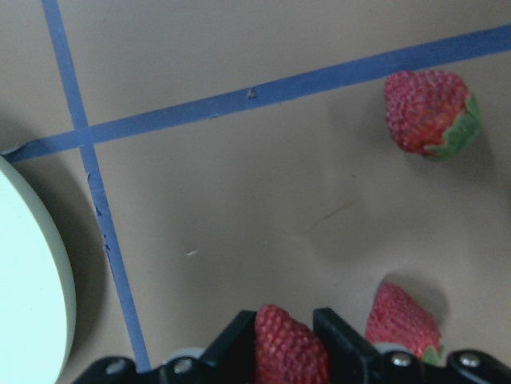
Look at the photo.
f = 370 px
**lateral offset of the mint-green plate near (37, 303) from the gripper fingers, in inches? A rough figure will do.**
From here, 6 inches to the left.

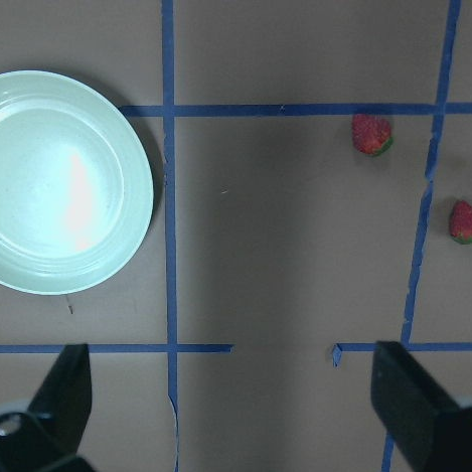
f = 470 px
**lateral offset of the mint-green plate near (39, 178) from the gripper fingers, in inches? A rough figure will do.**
From here, 6 inches to the left.

